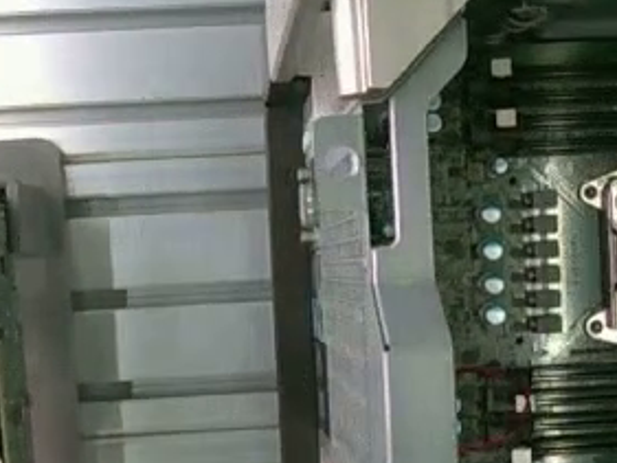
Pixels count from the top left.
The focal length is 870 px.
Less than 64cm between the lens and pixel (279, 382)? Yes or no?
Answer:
Yes.
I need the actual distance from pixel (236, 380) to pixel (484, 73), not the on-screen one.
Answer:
16.4cm
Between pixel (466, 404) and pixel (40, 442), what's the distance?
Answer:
They're about 17.9cm apart.
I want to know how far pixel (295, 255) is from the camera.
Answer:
Estimated at 35.6cm.
